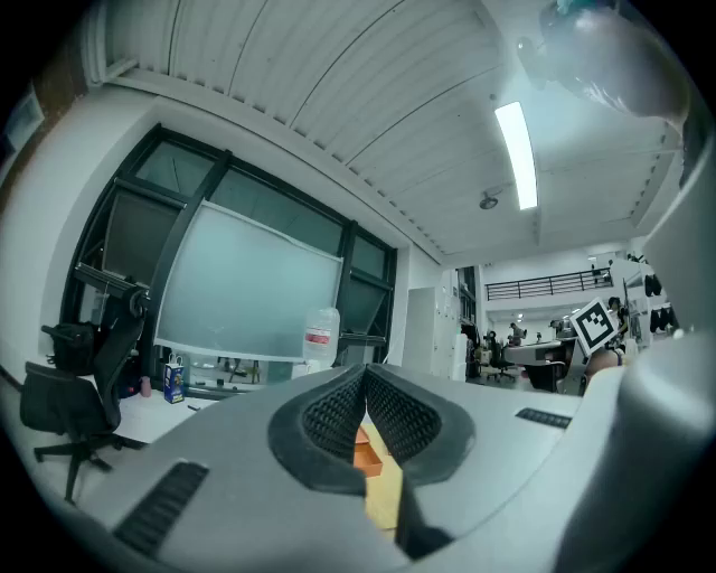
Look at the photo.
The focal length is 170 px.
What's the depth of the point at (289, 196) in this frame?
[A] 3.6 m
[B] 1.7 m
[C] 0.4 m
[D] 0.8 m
B
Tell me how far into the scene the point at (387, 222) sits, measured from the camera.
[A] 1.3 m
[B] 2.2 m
B
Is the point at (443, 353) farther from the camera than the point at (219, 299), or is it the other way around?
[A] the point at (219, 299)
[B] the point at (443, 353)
B
